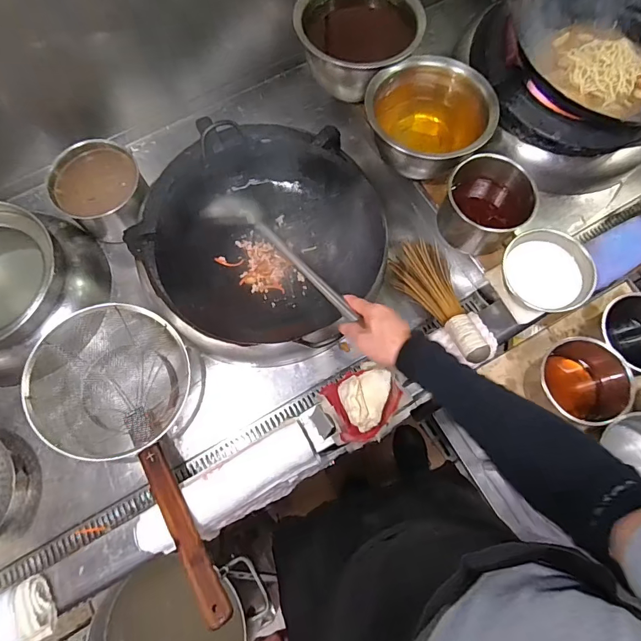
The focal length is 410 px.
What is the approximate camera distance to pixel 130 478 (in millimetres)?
811

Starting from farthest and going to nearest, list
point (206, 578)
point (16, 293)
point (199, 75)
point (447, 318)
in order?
point (199, 75)
point (16, 293)
point (447, 318)
point (206, 578)

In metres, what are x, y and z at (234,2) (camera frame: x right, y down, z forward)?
(-0.204, -0.752, 0.959)

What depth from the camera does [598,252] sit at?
0.873 m

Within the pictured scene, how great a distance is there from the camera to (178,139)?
103.7 centimetres

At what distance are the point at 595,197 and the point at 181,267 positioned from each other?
98.5 cm

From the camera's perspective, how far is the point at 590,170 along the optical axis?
3.100 feet

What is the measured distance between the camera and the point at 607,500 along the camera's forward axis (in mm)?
367

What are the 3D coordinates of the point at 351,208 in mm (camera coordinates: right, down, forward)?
(62, -223, 811)

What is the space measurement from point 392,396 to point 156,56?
3.272 feet

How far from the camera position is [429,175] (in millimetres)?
909

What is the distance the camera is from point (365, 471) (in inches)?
60.17

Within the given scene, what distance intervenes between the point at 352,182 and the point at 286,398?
0.462 m

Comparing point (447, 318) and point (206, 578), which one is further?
point (447, 318)

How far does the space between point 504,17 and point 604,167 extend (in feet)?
1.327

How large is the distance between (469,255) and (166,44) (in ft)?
2.924

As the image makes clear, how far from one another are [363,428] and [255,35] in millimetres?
975

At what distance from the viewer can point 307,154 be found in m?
0.839

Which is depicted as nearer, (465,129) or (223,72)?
(465,129)

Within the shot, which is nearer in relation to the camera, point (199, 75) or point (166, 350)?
point (166, 350)

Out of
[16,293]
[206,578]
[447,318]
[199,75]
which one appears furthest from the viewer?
[199,75]

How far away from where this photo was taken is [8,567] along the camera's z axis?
778 mm

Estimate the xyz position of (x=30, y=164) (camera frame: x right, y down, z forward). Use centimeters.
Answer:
(-74.1, -39.8, 103.5)
